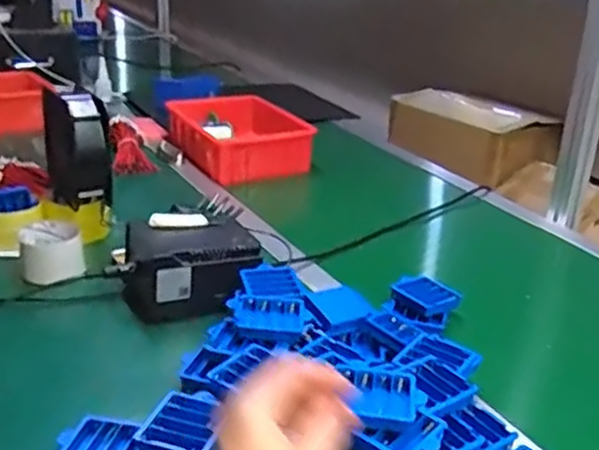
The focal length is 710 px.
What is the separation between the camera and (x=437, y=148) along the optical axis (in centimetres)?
198.7

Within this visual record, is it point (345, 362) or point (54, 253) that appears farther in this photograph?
point (54, 253)

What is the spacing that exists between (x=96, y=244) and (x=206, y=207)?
0.167 m

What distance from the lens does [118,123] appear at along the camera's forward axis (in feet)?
4.558

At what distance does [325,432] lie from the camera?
412mm

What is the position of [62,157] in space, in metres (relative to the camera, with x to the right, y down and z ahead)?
(-0.314, -0.088, 0.953)

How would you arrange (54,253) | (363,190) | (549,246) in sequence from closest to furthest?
(54,253) < (549,246) < (363,190)

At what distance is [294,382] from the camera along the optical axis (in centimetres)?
43.4

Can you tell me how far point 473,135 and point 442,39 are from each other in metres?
0.685

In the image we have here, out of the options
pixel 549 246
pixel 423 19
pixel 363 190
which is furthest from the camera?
pixel 423 19

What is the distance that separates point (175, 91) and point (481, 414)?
1231mm

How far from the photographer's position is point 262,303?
76.9cm

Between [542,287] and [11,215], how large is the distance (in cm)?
88.2

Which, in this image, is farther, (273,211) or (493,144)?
(493,144)

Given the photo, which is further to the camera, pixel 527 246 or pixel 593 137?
pixel 527 246

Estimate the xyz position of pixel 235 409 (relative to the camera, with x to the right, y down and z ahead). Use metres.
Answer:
(-0.036, 0.104, 0.404)

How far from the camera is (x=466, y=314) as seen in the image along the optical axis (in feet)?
4.610

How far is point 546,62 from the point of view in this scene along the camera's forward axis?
7.462ft

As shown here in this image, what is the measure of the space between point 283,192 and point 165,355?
0.558m

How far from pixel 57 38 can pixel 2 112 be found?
0.358 m

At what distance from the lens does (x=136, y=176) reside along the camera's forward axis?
4.193 ft

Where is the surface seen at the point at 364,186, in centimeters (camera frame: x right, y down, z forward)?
(18.6, -10.9, 201.4)

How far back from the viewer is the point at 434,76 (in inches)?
98.02
